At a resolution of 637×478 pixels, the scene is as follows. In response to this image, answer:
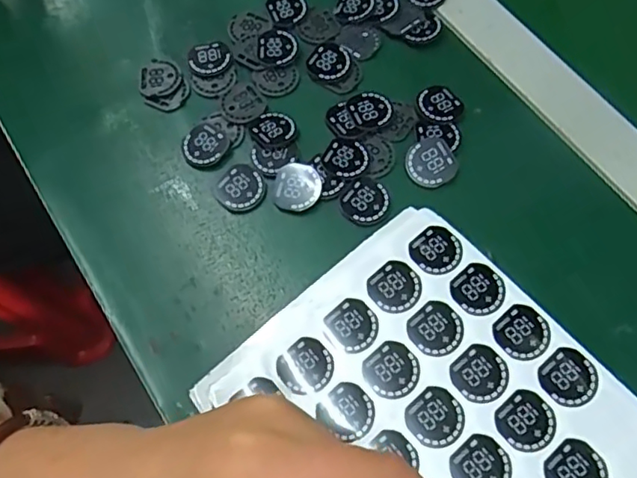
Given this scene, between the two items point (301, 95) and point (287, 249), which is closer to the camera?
point (287, 249)

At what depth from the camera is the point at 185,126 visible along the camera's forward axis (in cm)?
38.0

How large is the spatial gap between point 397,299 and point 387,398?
55 millimetres

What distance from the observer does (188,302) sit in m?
0.337

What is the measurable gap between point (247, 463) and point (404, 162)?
243 millimetres

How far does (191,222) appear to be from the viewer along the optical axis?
0.356m

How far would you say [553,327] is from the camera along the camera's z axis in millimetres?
317

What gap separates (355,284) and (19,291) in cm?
60.8

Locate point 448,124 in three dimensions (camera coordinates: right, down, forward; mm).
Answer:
(86, -75, 373)

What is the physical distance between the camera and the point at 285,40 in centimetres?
40.0

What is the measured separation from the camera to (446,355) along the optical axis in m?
0.314

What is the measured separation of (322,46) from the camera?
1.309 feet

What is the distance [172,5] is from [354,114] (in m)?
0.171

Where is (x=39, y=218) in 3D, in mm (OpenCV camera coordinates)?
(-287, -21, 586)

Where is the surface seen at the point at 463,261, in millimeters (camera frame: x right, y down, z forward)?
(85, 13, 332)

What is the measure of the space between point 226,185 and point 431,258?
5.35 inches

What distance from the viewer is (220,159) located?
36.9 cm

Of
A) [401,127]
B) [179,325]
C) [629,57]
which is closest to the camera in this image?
[179,325]

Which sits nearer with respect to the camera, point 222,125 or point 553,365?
point 553,365

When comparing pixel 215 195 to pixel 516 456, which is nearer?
pixel 516 456

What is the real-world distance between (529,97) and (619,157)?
2.71 inches

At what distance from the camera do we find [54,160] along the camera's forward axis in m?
0.380

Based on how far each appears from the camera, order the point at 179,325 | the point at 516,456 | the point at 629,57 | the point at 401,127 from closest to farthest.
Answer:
the point at 516,456
the point at 179,325
the point at 401,127
the point at 629,57
